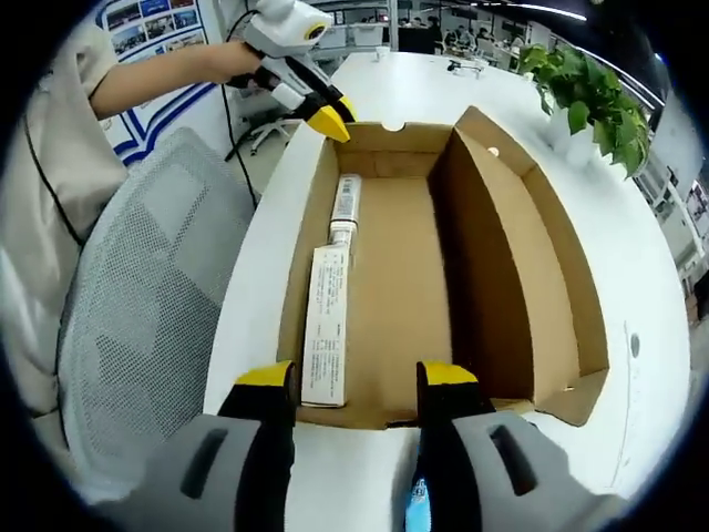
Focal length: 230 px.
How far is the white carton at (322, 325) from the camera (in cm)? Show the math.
Physical span: about 2.6 cm
Opposite edges: (305, 325), (344, 326)
Span in pixels = sqrt((344 - 305)^2 + (326 - 325)^2) = 39 px
Depth = focal length * physical span / span in pixels = 230 * 2.6 / 39 = 15.3 cm
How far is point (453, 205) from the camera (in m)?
0.25
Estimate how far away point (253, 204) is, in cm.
32.7
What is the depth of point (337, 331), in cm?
14.9
